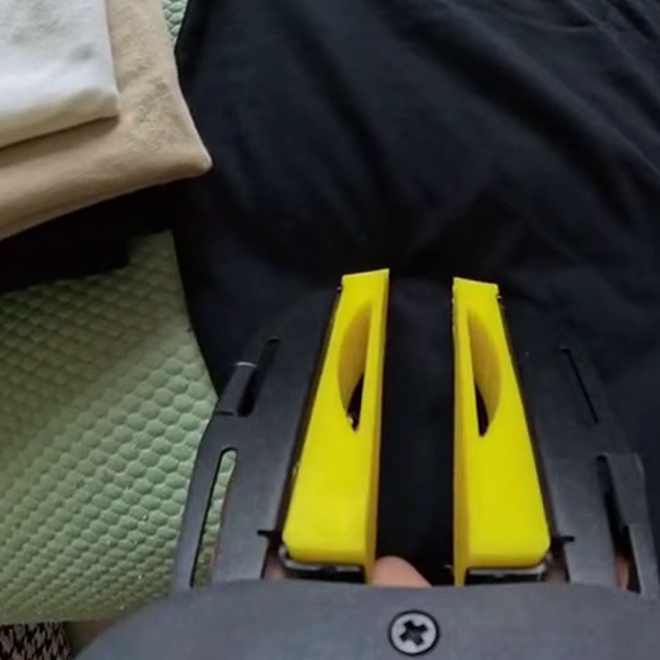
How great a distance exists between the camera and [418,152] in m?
0.17

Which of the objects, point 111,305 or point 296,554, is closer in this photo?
point 296,554

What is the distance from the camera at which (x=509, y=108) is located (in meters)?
0.17

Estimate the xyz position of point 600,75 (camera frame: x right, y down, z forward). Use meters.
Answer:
(0.150, -0.149, 0.184)

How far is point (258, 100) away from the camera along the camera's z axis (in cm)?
16.9

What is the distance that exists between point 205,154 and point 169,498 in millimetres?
133

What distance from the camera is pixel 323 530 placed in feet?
0.22

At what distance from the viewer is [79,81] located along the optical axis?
112 millimetres

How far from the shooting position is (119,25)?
0.12 metres

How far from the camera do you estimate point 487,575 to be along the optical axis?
0.06 meters

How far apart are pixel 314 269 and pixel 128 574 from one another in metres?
0.16

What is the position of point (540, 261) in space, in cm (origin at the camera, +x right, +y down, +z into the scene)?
(9.1, -3.0, 16.9)

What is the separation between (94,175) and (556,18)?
26.0cm

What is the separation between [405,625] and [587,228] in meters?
0.19

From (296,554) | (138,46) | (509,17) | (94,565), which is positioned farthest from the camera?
(509,17)

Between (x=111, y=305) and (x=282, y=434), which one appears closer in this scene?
(x=282, y=434)

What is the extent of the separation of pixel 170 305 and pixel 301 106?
99mm

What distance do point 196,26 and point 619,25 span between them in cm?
26.5

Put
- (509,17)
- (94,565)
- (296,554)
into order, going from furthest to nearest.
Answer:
(509,17), (94,565), (296,554)

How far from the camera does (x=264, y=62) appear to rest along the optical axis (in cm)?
17.1

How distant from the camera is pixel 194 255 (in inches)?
6.54

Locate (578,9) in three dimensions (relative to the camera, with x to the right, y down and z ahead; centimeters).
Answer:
(14.9, -20.8, 19.3)
